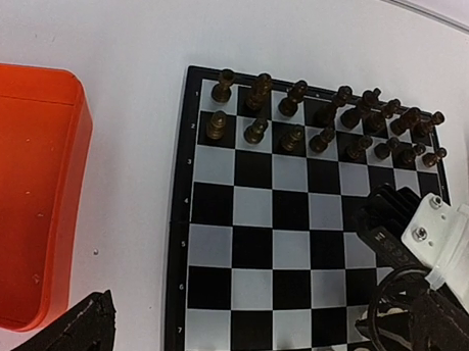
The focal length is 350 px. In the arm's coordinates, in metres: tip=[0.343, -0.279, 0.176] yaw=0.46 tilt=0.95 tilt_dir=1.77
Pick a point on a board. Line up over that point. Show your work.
Board: pixel (274, 277)
Spot straight below the gripper: (187, 305)
Error right in the image ≈ 0.063 m
Error up in the image ≈ 0.024 m
Image right, in the arm's axes = (cos(yaw), sin(yaw)) = (cos(0.46), sin(0.46)) = (0.896, 0.444)
Image up, in the arm's axes = (-sin(yaw), cos(yaw)) = (-0.444, 0.896)
Move = error right × image right + error up × image up = 0.063 × (0.896, 0.444) + 0.024 × (-0.444, 0.896) = (0.046, 0.049) m
New position = tip + move = (0.343, -0.279) + (0.046, 0.049) = (0.389, -0.230) m
Length of the move = √(0.046² + 0.049²) = 0.067 m
Lined up before moving (within 0.02 m)? 0.067 ≥ 0.02, so no
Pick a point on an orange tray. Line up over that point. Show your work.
Orange tray: pixel (17, 119)
Spot straight below the gripper: (187, 305)
Error right in the image ≈ -0.162 m
Error up in the image ≈ 0.132 m
Image right, in the arm's axes = (cos(yaw), sin(yaw)) = (cos(0.46), sin(0.46)) = (0.896, 0.444)
Image up, in the arm's axes = (-sin(yaw), cos(yaw)) = (-0.444, 0.896)
Move = error right × image right + error up × image up = -0.162 × (0.896, 0.444) + 0.132 × (-0.444, 0.896) = (-0.204, 0.046) m
New position = tip + move = (0.343, -0.279) + (-0.204, 0.046) = (0.139, -0.233) m
Length of the move = √((-0.204)² + 0.046²) = 0.209 m
Lined up before moving (within 0.02 m)? 0.209 ≥ 0.02, so no
